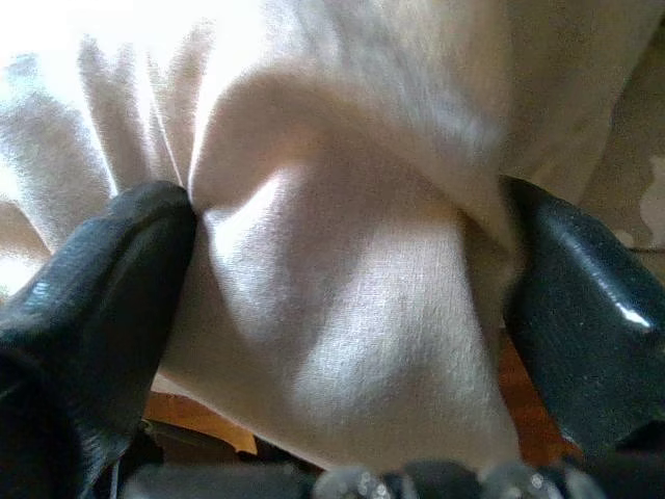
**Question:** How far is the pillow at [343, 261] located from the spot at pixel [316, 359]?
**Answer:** Approx. 19 millimetres

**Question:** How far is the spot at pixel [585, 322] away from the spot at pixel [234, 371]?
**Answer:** Approx. 63 millimetres

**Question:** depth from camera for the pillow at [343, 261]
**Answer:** Approx. 78 millimetres

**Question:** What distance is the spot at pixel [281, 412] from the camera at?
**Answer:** Approx. 80 millimetres

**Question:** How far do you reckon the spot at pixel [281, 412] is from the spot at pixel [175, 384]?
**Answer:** Approx. 24 millimetres

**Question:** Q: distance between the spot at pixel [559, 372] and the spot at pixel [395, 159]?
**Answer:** Approx. 46 millimetres

